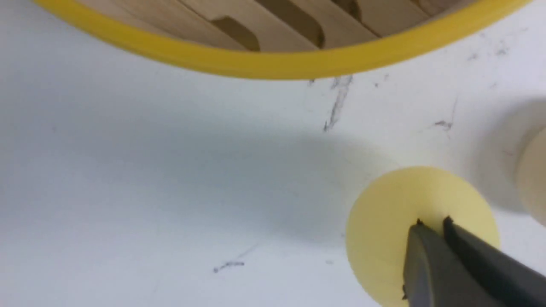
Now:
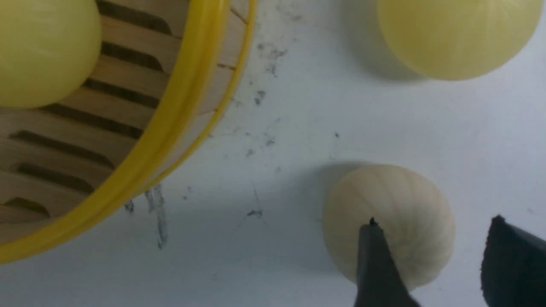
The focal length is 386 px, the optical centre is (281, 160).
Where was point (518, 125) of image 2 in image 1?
out of view
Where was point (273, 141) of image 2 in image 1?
[505, 52]
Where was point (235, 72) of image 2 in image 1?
out of view
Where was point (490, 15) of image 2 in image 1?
out of view
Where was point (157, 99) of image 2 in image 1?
out of view
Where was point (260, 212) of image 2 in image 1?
[450, 125]
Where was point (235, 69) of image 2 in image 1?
out of view
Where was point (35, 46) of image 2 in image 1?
out of view
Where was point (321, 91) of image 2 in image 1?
out of view
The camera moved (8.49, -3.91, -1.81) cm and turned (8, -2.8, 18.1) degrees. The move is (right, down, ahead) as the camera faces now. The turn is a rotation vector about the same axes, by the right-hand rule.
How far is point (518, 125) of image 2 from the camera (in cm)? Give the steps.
In image 1: out of view, so can't triangulate
Estimated depth: about 16.4 cm
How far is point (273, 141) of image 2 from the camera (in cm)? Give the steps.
In image 1: (505, 52)
Lens distortion: small
With the camera's turn undone = (505, 52) rotated by (-8, 2.8, -18.1) degrees = (485, 40)
Disparity in x = 485 - 273 = 212 px
Pixels from centre = 485 - 281 = 204 px
Depth = (focal length * move right - pixels from centre * move ahead) / disparity = (386 * 8.49 - 204 * (-1.81)) / 212 = (3277.14 - (-369.24)) / 212 = 3646.38 / 212 = 17.2 cm
